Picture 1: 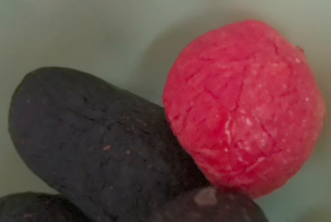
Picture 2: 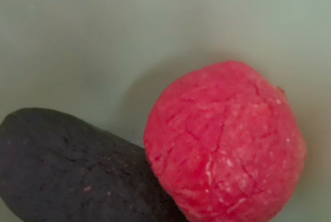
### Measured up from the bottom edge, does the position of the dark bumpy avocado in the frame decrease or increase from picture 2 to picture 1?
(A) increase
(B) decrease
A

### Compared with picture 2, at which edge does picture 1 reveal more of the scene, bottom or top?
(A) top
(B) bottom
B

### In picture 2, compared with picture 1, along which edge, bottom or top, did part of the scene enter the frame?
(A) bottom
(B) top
B

